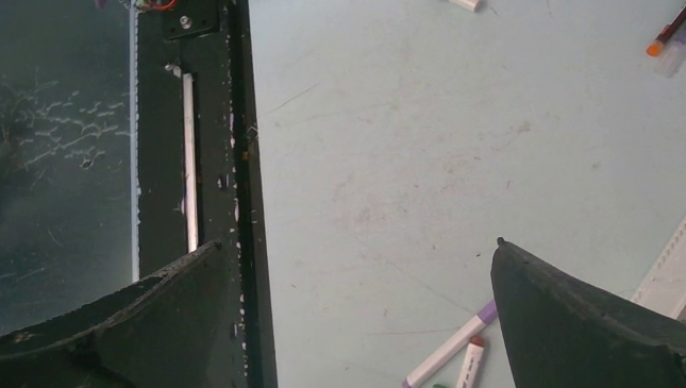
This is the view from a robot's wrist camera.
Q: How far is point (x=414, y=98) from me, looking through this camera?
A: 45.5 centimetres
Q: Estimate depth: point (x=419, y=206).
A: 43.6 centimetres
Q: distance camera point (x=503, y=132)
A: 42.6 centimetres
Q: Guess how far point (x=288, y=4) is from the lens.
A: 51.3 centimetres
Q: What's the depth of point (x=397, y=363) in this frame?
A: 41.8 centimetres
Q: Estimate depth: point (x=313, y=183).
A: 47.0 centimetres
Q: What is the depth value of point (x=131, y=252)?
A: 50.8 centimetres
